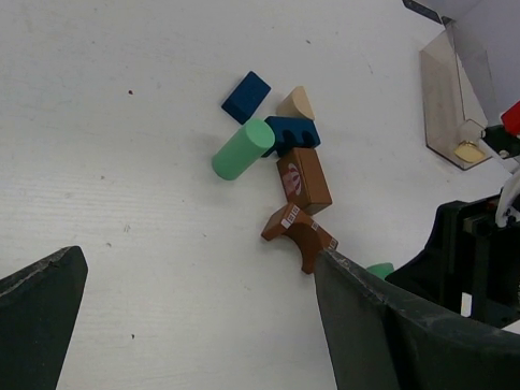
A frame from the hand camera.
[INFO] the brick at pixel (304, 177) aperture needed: 4.0 centimeters
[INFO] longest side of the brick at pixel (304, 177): 6.5 centimeters
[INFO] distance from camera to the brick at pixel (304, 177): 39.6 centimeters
